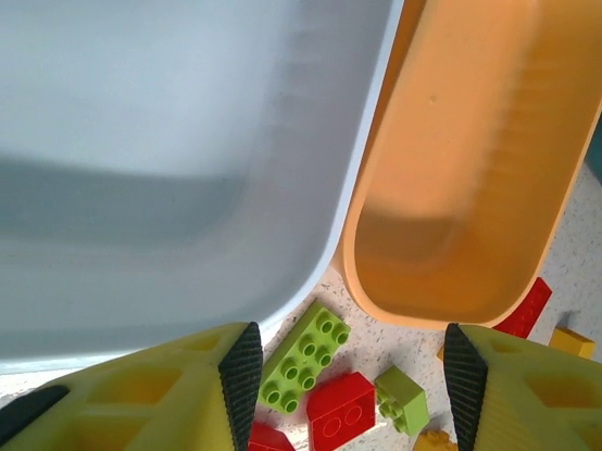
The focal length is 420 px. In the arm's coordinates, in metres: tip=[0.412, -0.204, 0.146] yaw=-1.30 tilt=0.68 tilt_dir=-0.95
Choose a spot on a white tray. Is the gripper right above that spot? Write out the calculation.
White tray: pixel (164, 92)
Where the gripper would land: (186, 207)
Error right in the picture ≈ -0.004 m
Error up in the picture ≈ 0.052 m
Picture right, in the arm's axes = (cos(yaw), sin(yaw)) = (cos(-1.30), sin(-1.30)) = (0.267, -0.964)
Picture up, in the arm's axes = (-sin(yaw), cos(yaw)) = (0.964, 0.267)
Move = error right · picture right + error up · picture up = -0.004 · (0.267, -0.964) + 0.052 · (0.964, 0.267) = (0.049, 0.018) m
New position = tip + move = (0.412, -0.204) + (0.049, 0.018) = (0.461, -0.186) m
Distance to move = √(0.049² + 0.018²) = 0.052 m
Lined up (within 0.02 m)? 0.052 ≥ 0.02, so no
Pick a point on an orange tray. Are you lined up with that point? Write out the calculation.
Orange tray: pixel (489, 125)
Where the gripper would land: (186, 207)
Error right in the picture ≈ 0.203 m
Error up in the picture ≈ 0.026 m
Picture right, in the arm's axes = (cos(yaw), sin(yaw)) = (cos(-1.30), sin(-1.30)) = (0.267, -0.964)
Picture up, in the arm's axes = (-sin(yaw), cos(yaw)) = (0.964, 0.267)
Move = error right · picture right + error up · picture up = 0.203 · (0.267, -0.964) + 0.026 · (0.964, 0.267) = (0.079, -0.189) m
New position = tip + move = (0.412, -0.204) + (0.079, -0.189) = (0.491, -0.393) m
Distance to move = √(0.079² + (-0.189)²) = 0.205 m
Lined up (within 0.02 m)? 0.205 ≥ 0.02, so no
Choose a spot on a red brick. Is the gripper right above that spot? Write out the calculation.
Red brick: pixel (346, 409)
Where the gripper would land: (186, 207)
Error right in the picture ≈ 0.078 m
Error up in the picture ≈ -0.141 m
Picture right, in the arm's axes = (cos(yaw), sin(yaw)) = (cos(-1.30), sin(-1.30)) = (0.267, -0.964)
Picture up, in the arm's axes = (-sin(yaw), cos(yaw)) = (0.964, 0.267)
Move = error right · picture right + error up · picture up = 0.078 · (0.267, -0.964) + (-0.141) · (0.964, 0.267) = (-0.115, -0.113) m
New position = tip + move = (0.412, -0.204) + (-0.115, -0.113) = (0.297, -0.317) m
Distance to move = √((-0.115)² + (-0.113)²) = 0.161 m
Lined up (within 0.02 m)? 0.161 ≥ 0.02, so no
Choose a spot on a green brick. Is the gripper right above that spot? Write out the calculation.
Green brick: pixel (304, 356)
Where the gripper would land: (186, 207)
Error right in the picture ≈ 0.055 m
Error up in the picture ≈ -0.099 m
Picture right, in the arm's axes = (cos(yaw), sin(yaw)) = (cos(-1.30), sin(-1.30)) = (0.267, -0.964)
Picture up, in the arm's axes = (-sin(yaw), cos(yaw)) = (0.964, 0.267)
Move = error right · picture right + error up · picture up = 0.055 · (0.267, -0.964) + (-0.099) · (0.964, 0.267) = (-0.081, -0.079) m
New position = tip + move = (0.412, -0.204) + (-0.081, -0.079) = (0.331, -0.283) m
Distance to move = √((-0.081)² + (-0.079)²) = 0.113 m
Lined up (within 0.02 m)? 0.113 ≥ 0.02, so no
